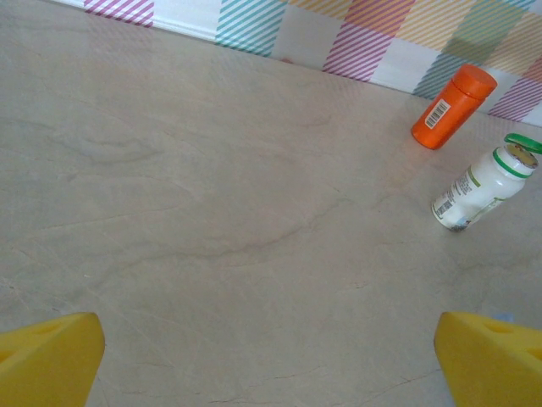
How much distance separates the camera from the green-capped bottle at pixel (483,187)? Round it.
about 34 centimetres
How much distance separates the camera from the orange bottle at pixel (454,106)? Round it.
about 43 centimetres
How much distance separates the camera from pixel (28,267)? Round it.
about 23 centimetres
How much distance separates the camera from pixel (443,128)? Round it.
about 46 centimetres
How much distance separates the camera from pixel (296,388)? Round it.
about 23 centimetres
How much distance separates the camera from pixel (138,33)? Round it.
about 44 centimetres
